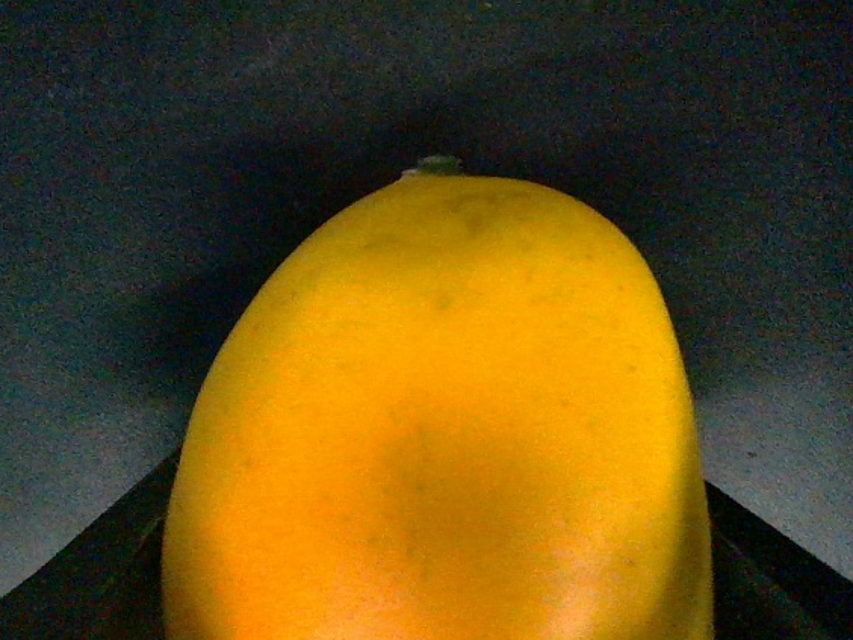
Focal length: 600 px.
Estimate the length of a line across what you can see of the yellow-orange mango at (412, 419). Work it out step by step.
Physical size ≈ 6.0 cm
Opposite edges: (191, 419), (694, 419)
Apparent size = 694 - 191 = 503 px
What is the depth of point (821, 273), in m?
0.102
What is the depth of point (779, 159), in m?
0.099
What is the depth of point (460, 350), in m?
0.064
